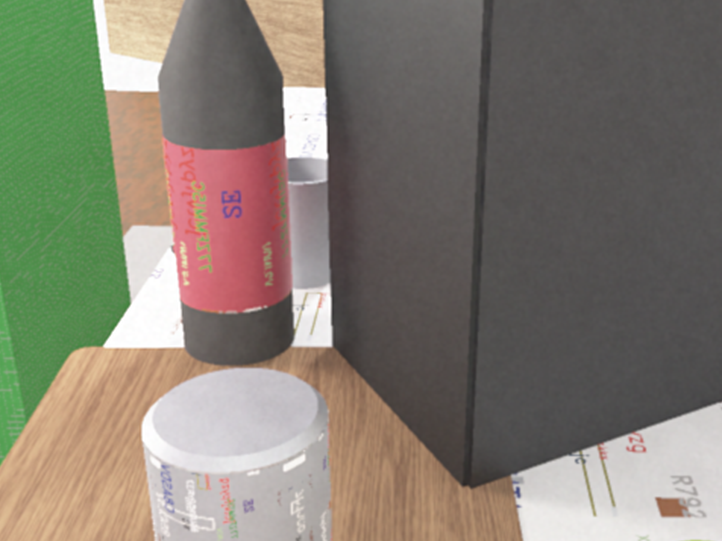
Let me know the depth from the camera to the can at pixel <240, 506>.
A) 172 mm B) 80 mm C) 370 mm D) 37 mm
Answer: C)
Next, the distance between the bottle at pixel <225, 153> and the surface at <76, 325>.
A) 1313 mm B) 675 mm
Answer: A)
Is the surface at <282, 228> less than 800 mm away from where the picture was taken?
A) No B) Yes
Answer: B)
